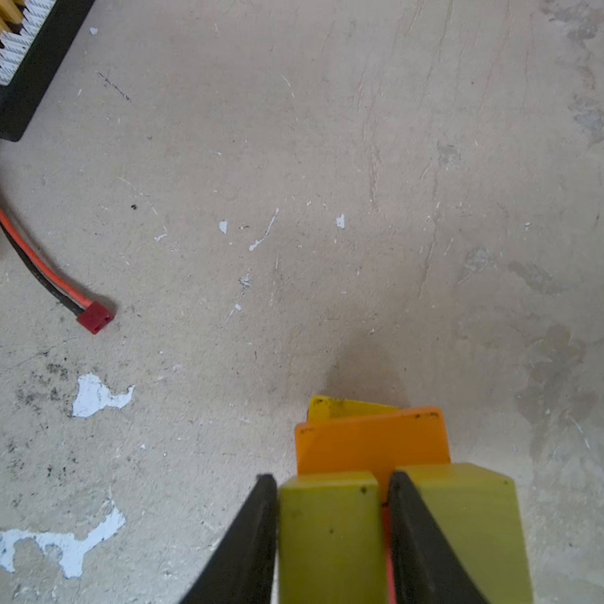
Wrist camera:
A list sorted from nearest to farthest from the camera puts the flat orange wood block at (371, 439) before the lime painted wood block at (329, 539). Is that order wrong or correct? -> Wrong.
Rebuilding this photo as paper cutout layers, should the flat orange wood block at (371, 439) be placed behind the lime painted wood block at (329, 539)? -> Yes.
